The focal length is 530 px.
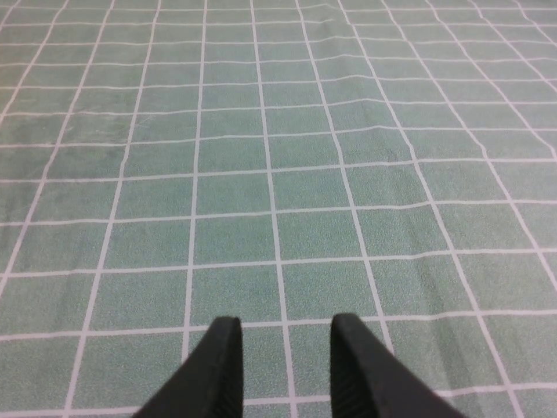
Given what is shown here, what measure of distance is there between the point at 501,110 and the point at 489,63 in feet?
0.250

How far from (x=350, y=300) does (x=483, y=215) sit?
10.7cm

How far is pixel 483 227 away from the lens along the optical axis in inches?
12.13

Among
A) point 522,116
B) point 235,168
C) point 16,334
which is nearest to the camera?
point 16,334

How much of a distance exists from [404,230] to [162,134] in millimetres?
180

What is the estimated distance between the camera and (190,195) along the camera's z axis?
323 mm

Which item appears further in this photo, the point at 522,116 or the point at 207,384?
the point at 522,116

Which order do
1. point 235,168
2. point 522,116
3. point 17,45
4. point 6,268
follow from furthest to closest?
point 17,45 → point 522,116 → point 235,168 → point 6,268

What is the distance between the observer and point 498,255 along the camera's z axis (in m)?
0.292

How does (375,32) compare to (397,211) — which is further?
(375,32)

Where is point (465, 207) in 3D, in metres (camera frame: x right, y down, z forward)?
(0.113, -0.001, 0.321)

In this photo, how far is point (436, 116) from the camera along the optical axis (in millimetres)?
396

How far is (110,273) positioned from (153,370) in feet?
0.216

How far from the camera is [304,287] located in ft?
0.890

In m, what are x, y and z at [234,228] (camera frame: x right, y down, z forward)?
(-0.025, 0.011, 0.302)

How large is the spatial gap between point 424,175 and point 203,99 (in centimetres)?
17.7

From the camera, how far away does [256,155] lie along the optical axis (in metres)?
0.355

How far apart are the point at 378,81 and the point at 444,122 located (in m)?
0.072

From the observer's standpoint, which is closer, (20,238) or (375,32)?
(20,238)

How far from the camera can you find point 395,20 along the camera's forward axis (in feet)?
1.727

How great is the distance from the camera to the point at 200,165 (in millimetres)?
346

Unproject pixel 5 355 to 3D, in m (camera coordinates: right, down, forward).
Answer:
(-0.124, 0.067, 0.237)

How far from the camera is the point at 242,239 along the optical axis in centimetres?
29.6
